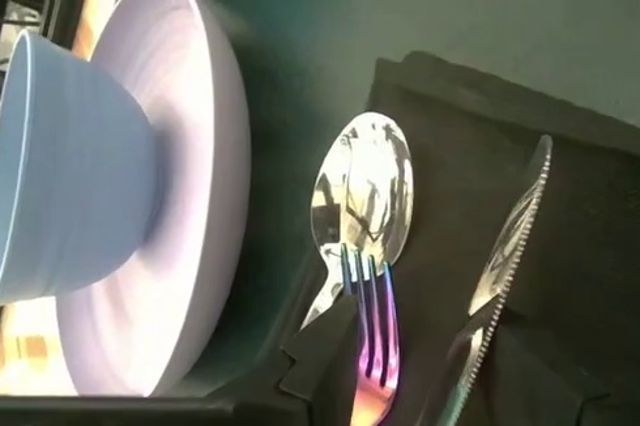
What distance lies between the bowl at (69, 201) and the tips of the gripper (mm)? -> 179
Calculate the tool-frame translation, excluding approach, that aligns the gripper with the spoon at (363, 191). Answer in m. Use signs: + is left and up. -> [0.014, 0.020]
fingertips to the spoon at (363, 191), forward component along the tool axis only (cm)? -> 4.2
